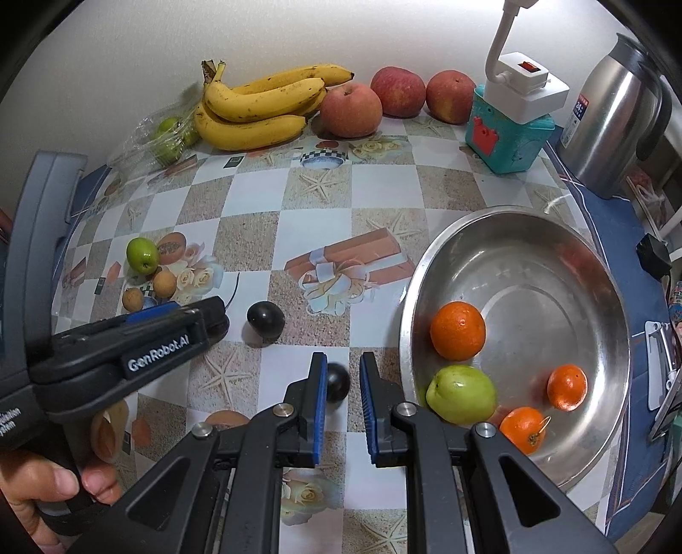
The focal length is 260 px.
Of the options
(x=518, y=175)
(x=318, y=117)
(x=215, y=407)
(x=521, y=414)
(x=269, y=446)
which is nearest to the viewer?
(x=269, y=446)

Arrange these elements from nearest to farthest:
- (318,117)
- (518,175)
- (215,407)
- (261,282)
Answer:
(215,407) < (261,282) < (518,175) < (318,117)

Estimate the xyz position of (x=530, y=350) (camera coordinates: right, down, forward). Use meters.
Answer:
(0.154, 0.046, 0.167)

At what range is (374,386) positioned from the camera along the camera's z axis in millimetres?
91

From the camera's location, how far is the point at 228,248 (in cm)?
22.7

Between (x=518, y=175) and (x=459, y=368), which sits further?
(x=518, y=175)

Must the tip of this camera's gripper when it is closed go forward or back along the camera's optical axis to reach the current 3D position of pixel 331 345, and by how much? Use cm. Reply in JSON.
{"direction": "forward", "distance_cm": 5.7}

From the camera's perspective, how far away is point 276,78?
245 millimetres

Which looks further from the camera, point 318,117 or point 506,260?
point 318,117

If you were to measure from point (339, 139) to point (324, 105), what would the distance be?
0.05 metres

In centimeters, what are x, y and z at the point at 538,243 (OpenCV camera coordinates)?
(18.2, -4.5, 18.6)

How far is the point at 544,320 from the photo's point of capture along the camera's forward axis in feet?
0.57

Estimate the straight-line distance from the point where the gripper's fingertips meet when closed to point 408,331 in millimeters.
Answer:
48

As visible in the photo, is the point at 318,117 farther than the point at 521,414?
Yes

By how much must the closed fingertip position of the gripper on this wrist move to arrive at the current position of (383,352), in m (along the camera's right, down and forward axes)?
(0.030, 0.006, 0.052)

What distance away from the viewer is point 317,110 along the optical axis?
293mm

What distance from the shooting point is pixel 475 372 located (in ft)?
0.46

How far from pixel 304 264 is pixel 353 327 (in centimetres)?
6.5

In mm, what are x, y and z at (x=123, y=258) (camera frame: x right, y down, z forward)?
(-273, -43, 246)

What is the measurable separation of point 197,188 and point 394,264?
24.7 centimetres

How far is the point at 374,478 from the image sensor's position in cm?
14.7

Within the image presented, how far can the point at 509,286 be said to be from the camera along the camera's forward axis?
0.615ft

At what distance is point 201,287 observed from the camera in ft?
0.71

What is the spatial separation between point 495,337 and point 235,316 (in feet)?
0.68

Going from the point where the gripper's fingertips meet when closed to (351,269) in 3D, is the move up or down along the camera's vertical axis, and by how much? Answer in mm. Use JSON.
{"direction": "up", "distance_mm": 55}

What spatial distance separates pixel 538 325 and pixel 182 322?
0.25 m

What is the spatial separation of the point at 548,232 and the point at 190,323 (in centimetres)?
28.2
